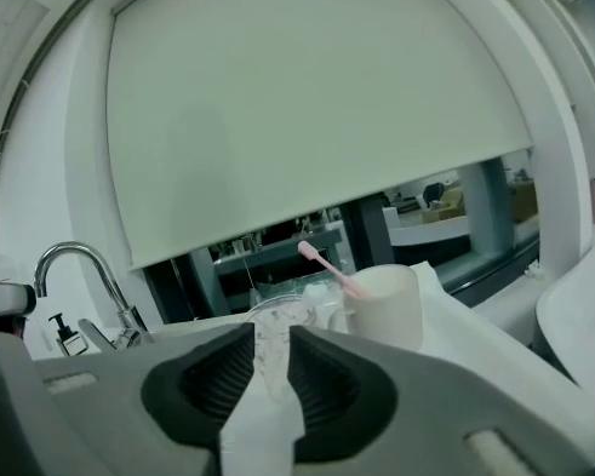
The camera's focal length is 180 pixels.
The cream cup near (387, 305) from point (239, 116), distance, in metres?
Straight line: 0.53 metres.
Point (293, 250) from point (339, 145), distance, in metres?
Straight line: 0.72 metres.
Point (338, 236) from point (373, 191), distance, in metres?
Straight line: 0.63 metres.
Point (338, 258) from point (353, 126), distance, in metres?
Straight line: 0.77 metres.
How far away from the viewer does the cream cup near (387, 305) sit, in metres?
Roughly 0.18 metres.
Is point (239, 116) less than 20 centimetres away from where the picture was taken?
No
